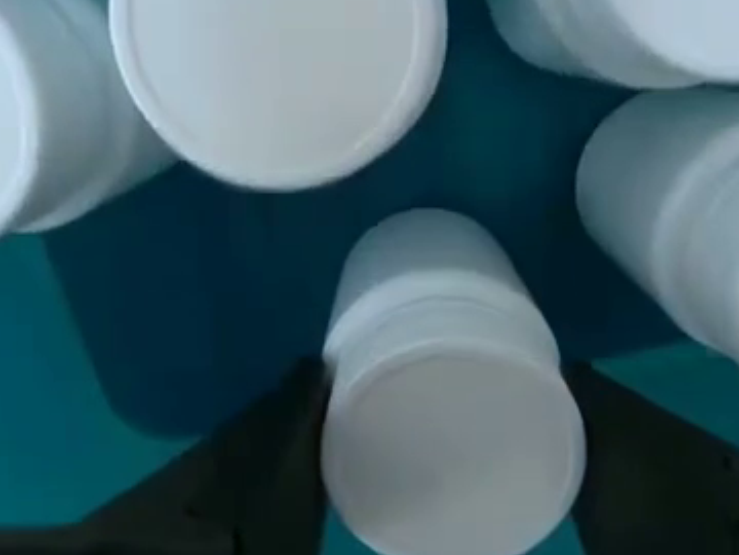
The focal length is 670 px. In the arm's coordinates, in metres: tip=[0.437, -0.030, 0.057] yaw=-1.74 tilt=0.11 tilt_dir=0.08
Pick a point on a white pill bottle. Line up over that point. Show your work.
White pill bottle: at (438, 410)
Where the gripper would land: (444, 389)
Error right in the picture ≈ -0.002 m
Error up in the picture ≈ 0.008 m (measured parallel to the ground, though from here the point appears below the landing spot)
Picture right, in the arm's axes = (cos(yaw), sin(yaw)) = (cos(-1.74), sin(-1.74)) = (-0.168, -0.986)
Picture up, in the arm's axes = (-sin(yaw), cos(yaw)) = (0.986, -0.168)
Move = error right · picture right + error up · picture up = -0.002 · (-0.168, -0.986) + 0.008 · (0.986, -0.168) = (0.008, 0.001) m
Goal = tip + move = (0.437, -0.030) + (0.008, 0.001) = (0.445, -0.029) m
Length of the move = √(0.008² + 0.001²) = 0.008 m
Lined up before the move (within 0.02 m)? 0.008 < 0.02, so yes
